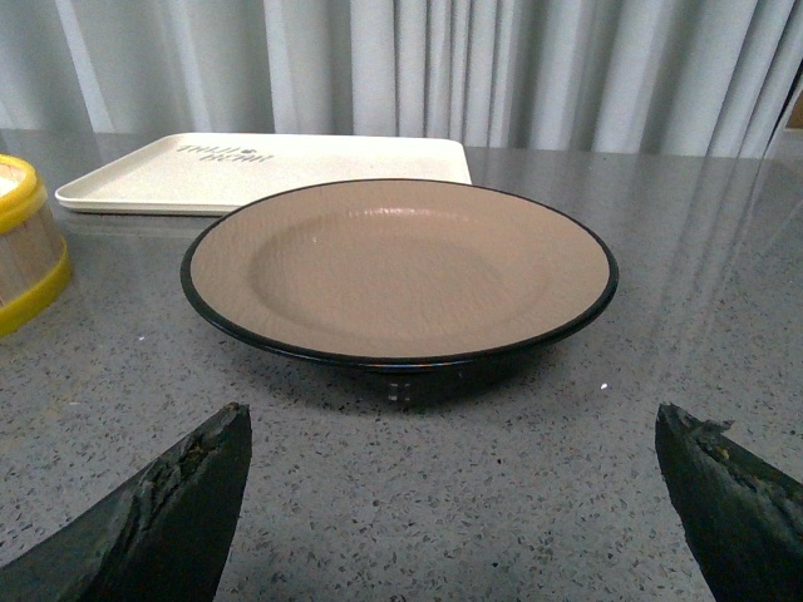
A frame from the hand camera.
Input: I need to line up with the round plate at pixel (374,275). How far sideways?
Output: Left 0.025 m
Input: How far forward along the gripper's pointing direction does the round plate at pixel (374,275) sit relative to the gripper's fingertips?
Output: 0.194 m
